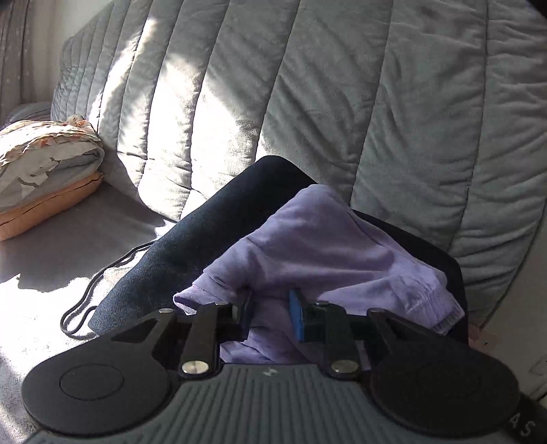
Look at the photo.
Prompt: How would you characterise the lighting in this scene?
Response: Bright sunlight with strong shadows

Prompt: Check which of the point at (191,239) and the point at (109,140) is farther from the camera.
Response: the point at (109,140)

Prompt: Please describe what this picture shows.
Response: A crumpled purple cloth lies on a dark item in front of a grey quilted surface, with black gripper fingers at the bottom edge and a stack of fabrics at the left.

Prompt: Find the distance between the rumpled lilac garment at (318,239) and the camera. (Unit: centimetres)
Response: 16.7 cm

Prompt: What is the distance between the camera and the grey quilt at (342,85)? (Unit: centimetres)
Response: 25.1 cm

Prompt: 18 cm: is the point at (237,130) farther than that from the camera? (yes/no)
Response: yes

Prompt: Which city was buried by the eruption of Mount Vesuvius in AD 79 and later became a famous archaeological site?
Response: The Roman city of Pompeii was buried by that eruption.

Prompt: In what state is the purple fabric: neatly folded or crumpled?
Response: Crumpled

